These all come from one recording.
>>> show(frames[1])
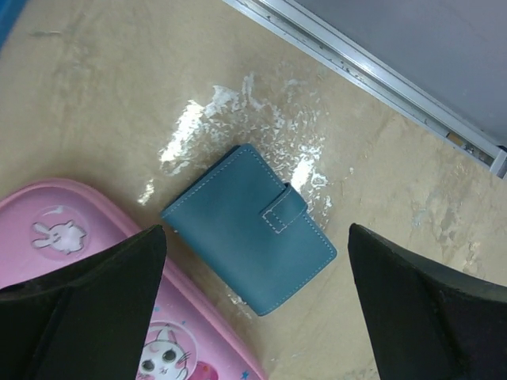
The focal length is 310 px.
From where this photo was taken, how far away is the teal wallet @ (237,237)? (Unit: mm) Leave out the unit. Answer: 210
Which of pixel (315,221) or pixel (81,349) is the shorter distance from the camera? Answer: pixel (81,349)
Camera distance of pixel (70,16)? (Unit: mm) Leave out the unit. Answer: 194
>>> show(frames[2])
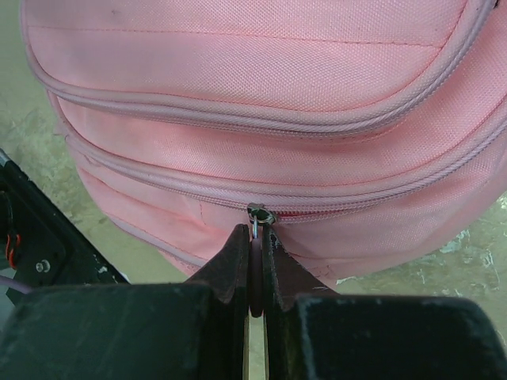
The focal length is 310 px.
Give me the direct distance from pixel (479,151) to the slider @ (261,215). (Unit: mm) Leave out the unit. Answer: 86
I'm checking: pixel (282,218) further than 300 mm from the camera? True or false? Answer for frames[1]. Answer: false
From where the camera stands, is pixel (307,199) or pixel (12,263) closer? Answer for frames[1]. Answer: pixel (12,263)
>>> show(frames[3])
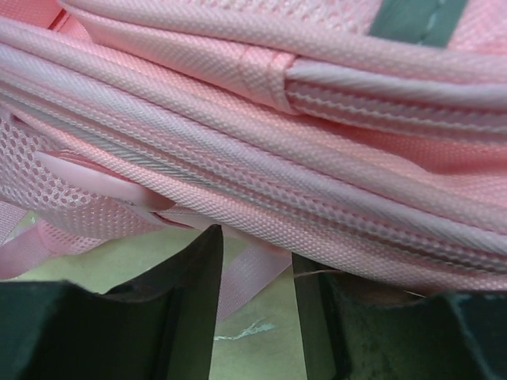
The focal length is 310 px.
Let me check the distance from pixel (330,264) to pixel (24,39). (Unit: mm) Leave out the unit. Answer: 91
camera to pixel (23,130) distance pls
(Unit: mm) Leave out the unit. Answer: 98
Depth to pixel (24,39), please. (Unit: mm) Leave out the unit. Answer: 74
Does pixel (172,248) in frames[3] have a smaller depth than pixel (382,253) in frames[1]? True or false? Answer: false
